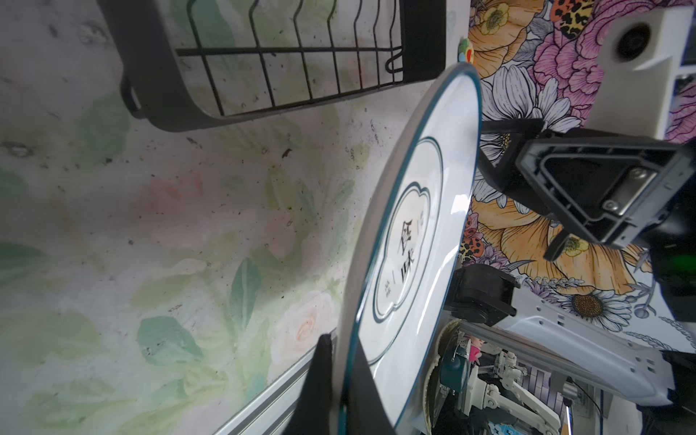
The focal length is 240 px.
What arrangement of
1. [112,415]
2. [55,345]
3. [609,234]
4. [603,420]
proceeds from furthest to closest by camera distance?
[603,420] → [609,234] → [112,415] → [55,345]

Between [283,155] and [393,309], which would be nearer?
[393,309]

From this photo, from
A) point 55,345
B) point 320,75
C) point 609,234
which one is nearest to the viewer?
point 55,345

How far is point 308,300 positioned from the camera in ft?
0.806

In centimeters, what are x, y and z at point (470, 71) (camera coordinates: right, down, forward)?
(6.1, -5.9, 11.3)

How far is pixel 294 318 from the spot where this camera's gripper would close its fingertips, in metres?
0.153

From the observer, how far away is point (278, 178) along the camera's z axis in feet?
0.658

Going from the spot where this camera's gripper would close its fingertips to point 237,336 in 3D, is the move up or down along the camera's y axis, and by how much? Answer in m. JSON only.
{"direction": "down", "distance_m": 0.041}

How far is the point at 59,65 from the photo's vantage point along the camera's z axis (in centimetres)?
10.4

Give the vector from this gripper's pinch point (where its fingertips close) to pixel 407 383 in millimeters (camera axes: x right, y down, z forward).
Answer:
(49, 65, 80)

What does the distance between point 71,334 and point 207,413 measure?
0.350 ft

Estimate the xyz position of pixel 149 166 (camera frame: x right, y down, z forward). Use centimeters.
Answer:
(-10.3, -2.2, 13.3)

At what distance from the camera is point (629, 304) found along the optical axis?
1.764 feet

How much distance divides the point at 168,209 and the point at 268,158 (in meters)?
0.075

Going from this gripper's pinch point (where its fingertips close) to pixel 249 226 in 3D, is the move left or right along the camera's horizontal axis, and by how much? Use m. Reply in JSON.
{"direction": "left", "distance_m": 0.067}

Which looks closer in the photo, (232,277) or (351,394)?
(351,394)

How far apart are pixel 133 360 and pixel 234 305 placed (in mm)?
60

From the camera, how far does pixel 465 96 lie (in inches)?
5.08

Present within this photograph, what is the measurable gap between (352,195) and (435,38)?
0.186 meters

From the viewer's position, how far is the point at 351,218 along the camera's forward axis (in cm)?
28.8

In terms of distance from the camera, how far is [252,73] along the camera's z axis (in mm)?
172

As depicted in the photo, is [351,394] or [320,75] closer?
[351,394]

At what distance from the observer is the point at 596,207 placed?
158mm

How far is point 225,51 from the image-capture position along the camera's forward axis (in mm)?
155

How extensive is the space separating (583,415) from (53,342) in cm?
115.5

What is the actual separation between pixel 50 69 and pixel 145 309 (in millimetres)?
115

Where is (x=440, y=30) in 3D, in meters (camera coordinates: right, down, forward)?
(0.110, -0.181, 0.263)
